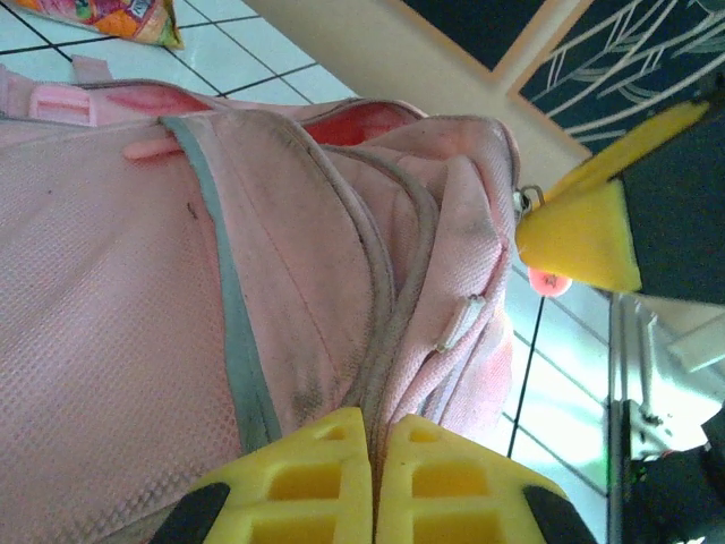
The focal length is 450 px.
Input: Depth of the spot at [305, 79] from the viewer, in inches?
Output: 21.5 in
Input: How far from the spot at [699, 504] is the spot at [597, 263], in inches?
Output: 12.9 in
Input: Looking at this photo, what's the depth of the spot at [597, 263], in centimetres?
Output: 13.3 cm
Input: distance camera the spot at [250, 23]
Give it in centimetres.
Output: 56.6 cm
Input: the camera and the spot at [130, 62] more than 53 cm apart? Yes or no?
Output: No
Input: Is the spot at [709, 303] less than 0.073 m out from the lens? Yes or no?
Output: No
